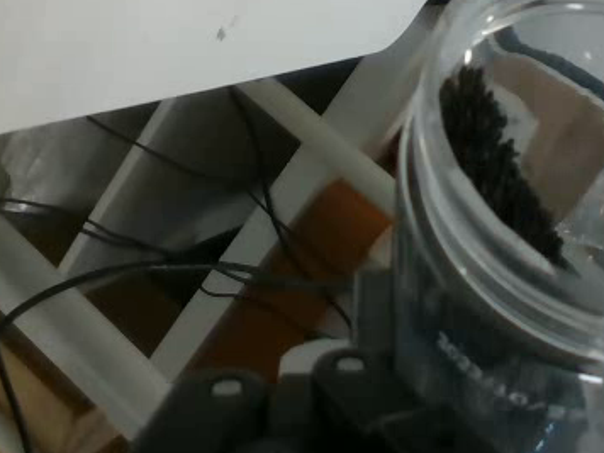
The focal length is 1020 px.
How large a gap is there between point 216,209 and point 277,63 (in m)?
1.173

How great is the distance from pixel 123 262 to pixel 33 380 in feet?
0.788

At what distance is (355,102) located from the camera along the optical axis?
4.219 feet

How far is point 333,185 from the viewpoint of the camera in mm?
1320

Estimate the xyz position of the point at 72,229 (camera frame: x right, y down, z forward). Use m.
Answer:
(-0.370, 0.005, 1.704)

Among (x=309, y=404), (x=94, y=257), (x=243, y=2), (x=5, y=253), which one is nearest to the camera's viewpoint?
(x=309, y=404)

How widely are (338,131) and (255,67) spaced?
2.165 feet

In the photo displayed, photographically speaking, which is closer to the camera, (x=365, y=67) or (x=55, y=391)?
(x=365, y=67)

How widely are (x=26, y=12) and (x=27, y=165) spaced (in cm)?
123.9

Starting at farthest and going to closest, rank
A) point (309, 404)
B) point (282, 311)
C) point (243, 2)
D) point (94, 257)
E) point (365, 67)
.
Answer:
point (94, 257)
point (282, 311)
point (365, 67)
point (243, 2)
point (309, 404)

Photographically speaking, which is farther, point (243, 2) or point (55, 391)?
point (55, 391)

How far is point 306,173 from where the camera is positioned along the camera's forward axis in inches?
52.06

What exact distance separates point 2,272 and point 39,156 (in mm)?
767

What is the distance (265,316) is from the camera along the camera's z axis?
4.760 feet

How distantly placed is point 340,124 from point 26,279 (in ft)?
1.762

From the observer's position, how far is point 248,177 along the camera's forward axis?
1.811m

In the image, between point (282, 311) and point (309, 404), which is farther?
point (282, 311)

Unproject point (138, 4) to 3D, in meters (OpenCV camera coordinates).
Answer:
(-0.076, -0.104, 0.483)

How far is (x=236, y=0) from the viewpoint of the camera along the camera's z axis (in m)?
0.554

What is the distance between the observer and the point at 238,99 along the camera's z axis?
1.370 meters

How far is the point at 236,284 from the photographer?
142.4 centimetres

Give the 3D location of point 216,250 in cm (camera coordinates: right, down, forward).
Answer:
(-16.5, 4.6, 200.6)

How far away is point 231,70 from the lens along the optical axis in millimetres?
617
